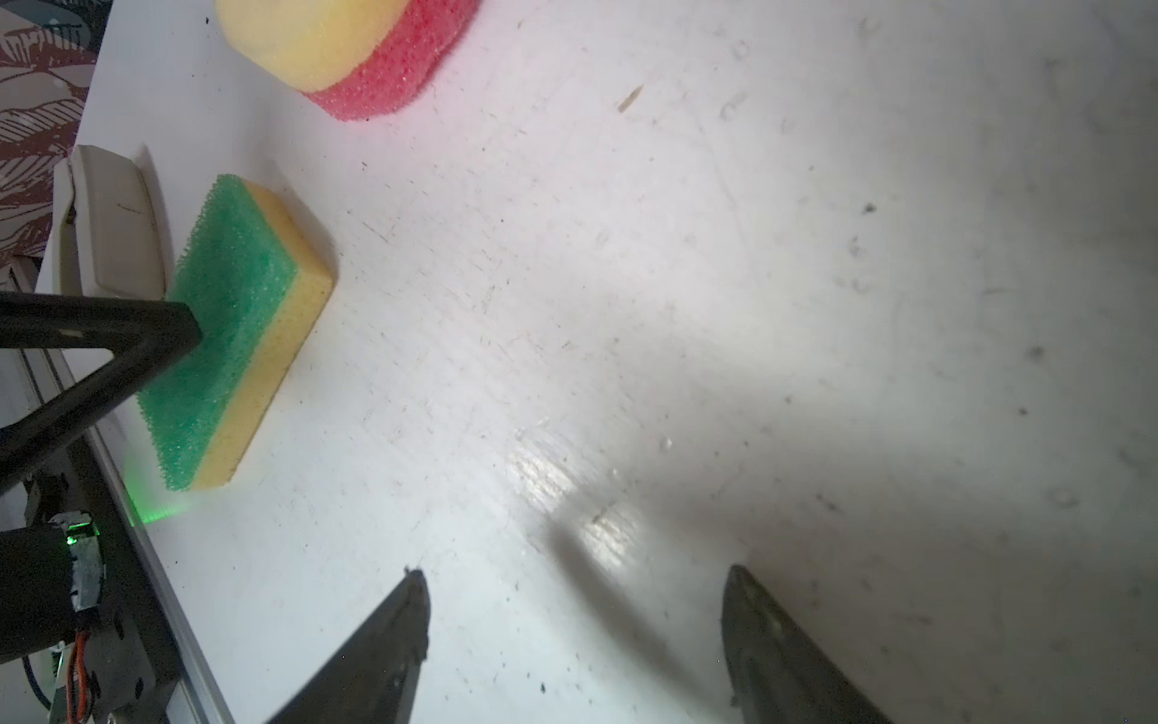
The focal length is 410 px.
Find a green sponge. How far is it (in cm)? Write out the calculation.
Position in the image: (255, 282)
Opposite edges: (165, 483), (284, 209)
Size in the image = √((284 − 165)² + (483 − 209)²) = 299 px
Actual size ≈ 12.6 cm
Distance = focal length × actual size ÷ size in the image = 410 × 12.6 ÷ 299 = 17.3 cm
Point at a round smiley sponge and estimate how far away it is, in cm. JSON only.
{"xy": [356, 53], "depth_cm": 12.8}
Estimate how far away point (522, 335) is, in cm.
12.5
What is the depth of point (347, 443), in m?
0.16
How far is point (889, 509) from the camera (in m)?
0.09
